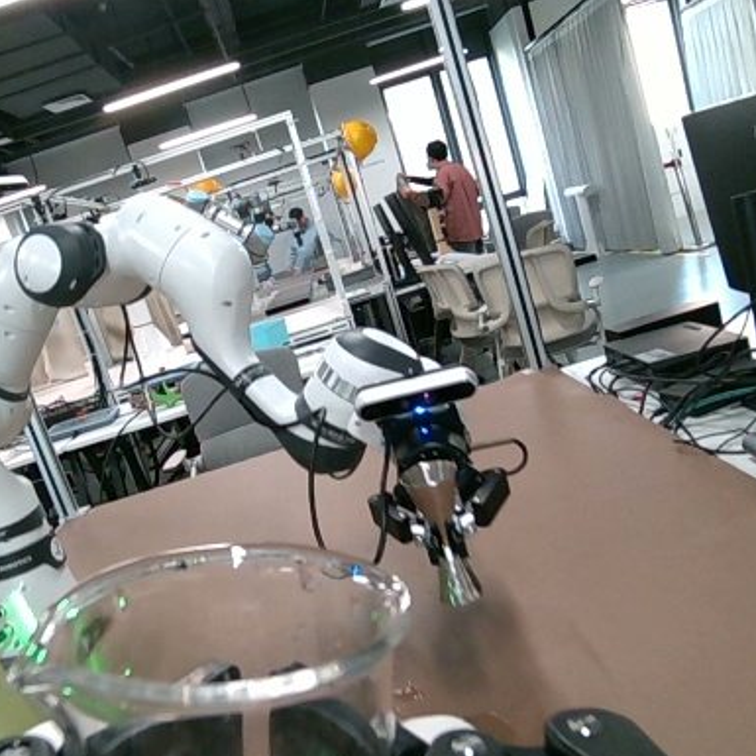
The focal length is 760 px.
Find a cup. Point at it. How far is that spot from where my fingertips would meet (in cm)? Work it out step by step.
Where the fingertips would meet: pixel (260, 672), depth ≈ 16.4 cm
Cup: pixel (177, 735), depth ≈ 9.9 cm
Ahead = object depth − fingertip depth = 9.9 − 16.4 = -6.5 cm
Right of the fingertips ≈ -0.7 cm
Down from the fingertips ≈ -1.5 cm
Distance = √(ahead² + right² + down²) = √((-6.5)² + (-0.7)² + (-1.5)²) = 6.7 cm
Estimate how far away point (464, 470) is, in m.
0.70
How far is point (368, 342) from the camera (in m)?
0.77
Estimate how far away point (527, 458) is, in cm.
121.6
